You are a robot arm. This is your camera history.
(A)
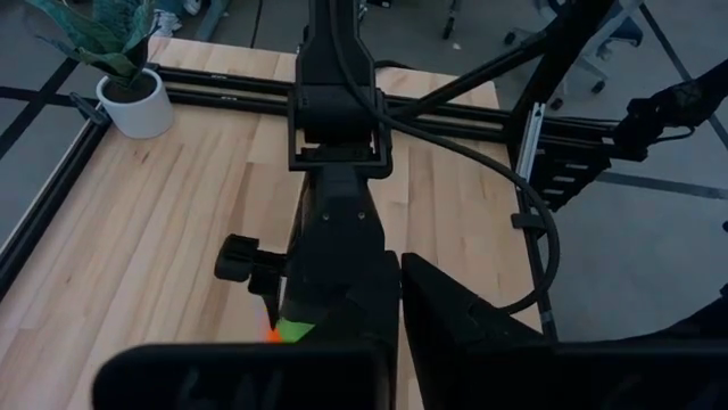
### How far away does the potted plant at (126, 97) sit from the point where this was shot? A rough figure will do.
About 0.59 metres

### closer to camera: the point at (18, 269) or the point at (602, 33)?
The point at (18, 269)

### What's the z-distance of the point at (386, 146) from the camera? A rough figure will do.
About 0.30 metres

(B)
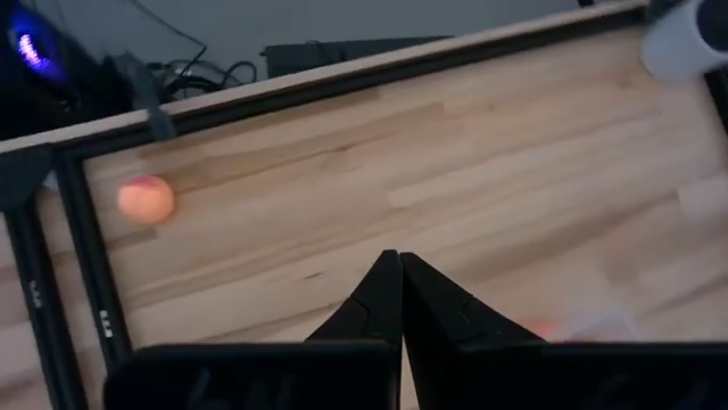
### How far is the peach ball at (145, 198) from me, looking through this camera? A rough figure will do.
About 0.38 metres

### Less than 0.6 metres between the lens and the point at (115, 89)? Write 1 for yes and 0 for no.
1

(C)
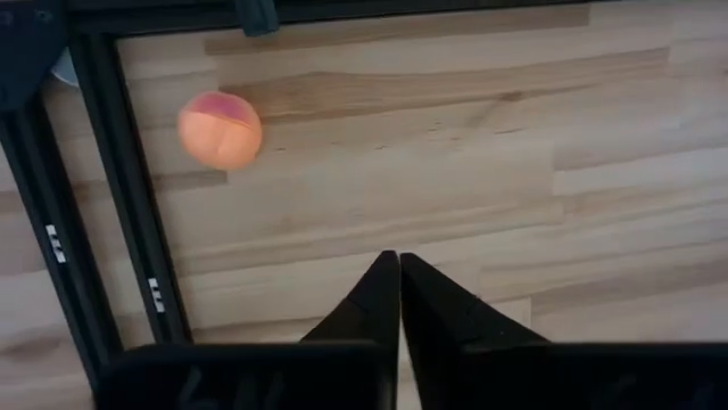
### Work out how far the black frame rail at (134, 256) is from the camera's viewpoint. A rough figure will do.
About 0.27 metres

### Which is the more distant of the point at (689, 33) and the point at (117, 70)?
The point at (689, 33)

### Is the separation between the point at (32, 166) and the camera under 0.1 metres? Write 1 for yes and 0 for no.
0

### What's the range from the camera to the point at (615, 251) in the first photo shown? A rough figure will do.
About 1.60 metres

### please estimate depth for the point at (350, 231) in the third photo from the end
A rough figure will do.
About 0.26 metres

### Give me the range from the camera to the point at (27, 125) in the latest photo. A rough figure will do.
About 0.24 metres

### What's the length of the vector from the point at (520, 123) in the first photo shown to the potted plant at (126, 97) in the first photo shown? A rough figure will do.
About 0.67 metres

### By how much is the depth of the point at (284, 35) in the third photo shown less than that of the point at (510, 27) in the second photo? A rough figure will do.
0.24 metres

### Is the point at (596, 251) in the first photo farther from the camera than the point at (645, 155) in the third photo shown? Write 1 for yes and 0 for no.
1

